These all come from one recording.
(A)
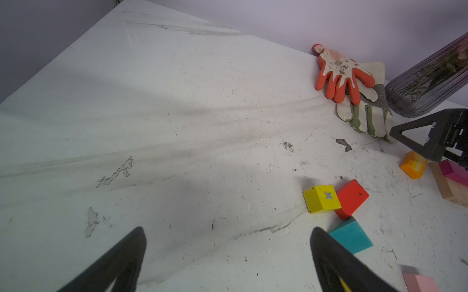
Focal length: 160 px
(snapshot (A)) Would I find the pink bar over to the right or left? right
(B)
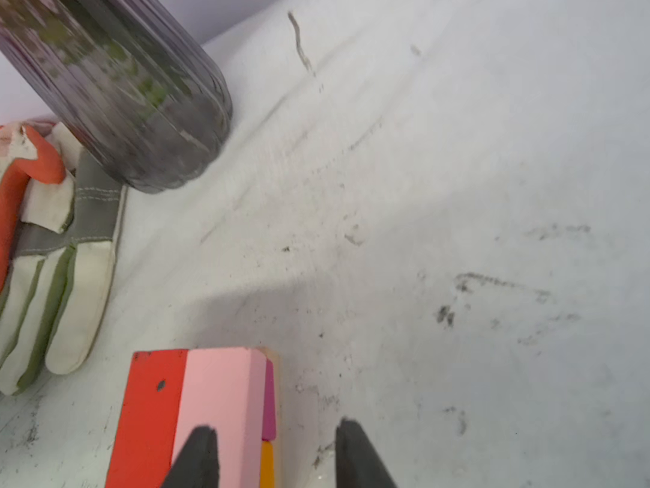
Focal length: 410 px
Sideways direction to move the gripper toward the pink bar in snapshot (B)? left
